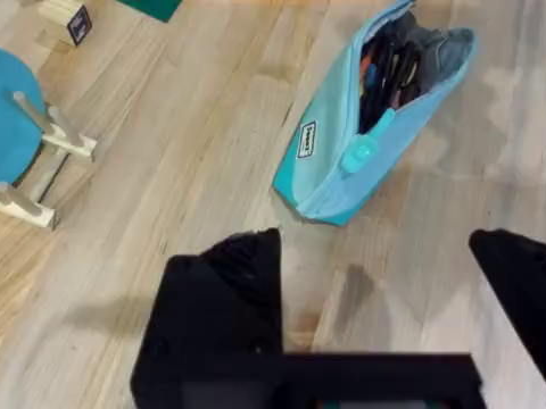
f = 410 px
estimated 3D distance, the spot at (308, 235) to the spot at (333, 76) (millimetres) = 141
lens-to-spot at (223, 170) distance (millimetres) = 384
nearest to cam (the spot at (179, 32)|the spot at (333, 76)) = spot at (333, 76)
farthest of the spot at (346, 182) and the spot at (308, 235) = spot at (308, 235)
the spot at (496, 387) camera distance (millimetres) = 358
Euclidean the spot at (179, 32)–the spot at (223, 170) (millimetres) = 156
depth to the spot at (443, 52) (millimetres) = 396
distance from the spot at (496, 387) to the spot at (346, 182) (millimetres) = 230
